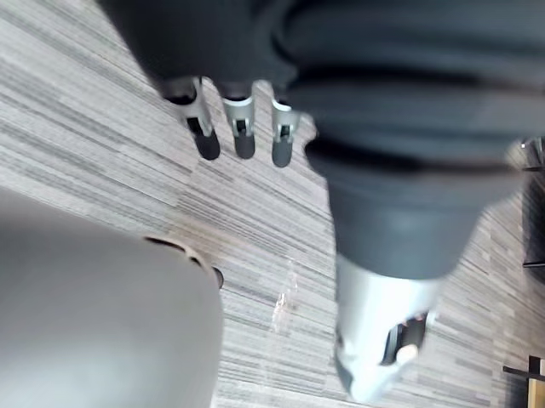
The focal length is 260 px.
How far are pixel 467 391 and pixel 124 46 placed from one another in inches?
56.21

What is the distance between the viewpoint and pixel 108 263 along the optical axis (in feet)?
0.466

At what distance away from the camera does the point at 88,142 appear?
48.3 cm

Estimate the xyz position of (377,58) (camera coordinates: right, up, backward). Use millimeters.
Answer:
(17, 26, -44)

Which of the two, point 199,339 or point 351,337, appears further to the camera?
point 199,339

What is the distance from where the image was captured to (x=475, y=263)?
3.356ft

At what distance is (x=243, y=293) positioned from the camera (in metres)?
0.578

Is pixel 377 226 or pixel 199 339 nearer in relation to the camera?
pixel 377 226

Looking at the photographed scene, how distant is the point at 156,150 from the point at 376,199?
0.558 m

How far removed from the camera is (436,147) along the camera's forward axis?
55 millimetres

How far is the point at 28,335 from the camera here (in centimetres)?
10.2

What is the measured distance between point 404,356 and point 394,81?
0.107 meters

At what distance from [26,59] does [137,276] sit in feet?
1.892

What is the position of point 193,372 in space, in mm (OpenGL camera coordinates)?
(-53, -100, -161)

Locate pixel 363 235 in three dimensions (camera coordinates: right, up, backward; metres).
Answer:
(0.027, -0.008, -0.083)

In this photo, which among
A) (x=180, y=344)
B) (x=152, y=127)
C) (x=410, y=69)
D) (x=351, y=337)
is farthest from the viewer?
(x=152, y=127)

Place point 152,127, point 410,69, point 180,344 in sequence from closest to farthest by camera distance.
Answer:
point 410,69, point 180,344, point 152,127

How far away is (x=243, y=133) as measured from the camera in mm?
176

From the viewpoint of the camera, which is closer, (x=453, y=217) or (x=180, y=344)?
(x=453, y=217)

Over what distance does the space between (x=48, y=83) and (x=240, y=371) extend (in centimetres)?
67.4

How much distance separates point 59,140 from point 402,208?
59.6cm

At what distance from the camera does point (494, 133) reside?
47 mm

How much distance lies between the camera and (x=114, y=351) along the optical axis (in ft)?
0.405
